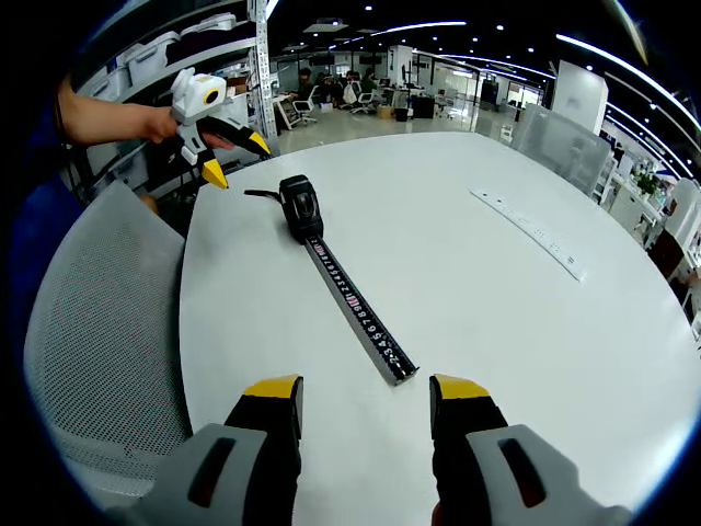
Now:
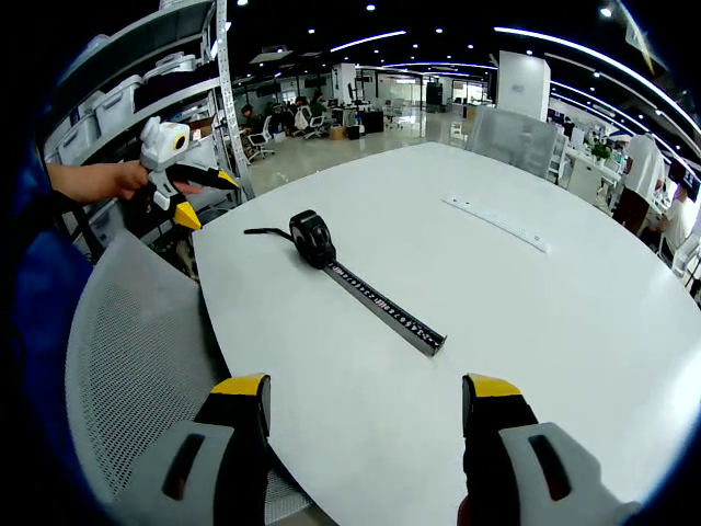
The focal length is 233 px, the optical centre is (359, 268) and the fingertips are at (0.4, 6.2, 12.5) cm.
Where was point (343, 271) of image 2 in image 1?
[324, 251]
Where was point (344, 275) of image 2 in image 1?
[324, 257]
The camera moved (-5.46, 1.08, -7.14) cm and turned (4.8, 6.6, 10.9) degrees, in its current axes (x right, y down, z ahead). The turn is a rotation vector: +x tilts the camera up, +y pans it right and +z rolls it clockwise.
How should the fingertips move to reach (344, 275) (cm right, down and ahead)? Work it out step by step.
In image 1: (324, 257)
Lens distortion: small
Without the rotation = (324, 257) rotated by (-4.8, -6.6, -10.9) degrees = (296, 286)
Shift in x = 296 - 344 = -48 px
Pixels from centre = 296 - 359 = -63 px
Depth = (focal length × move right - pixels from centre × move ahead) / shift = (233 × (-5.46) - (-63) × (-7.14)) / (-48) = (-1272.18 - 449.82) / (-48) = -1722 / (-48) = 35.9 cm
Right of the camera = (x - centre x) × depth / focal length = (344 - 359) × 35.9 / 233 = -2.3 cm
Down from the camera = (y - centre y) × depth / focal length = (275 - 268) × 35.9 / 233 = 1.1 cm
Offset = (right, down, depth) - fingertips = (-2.3, 1.1, 35.9) - (0.4, 6.2, 12.5) = (-2.7, -5.1, 23.4) cm
Between the fingers? no
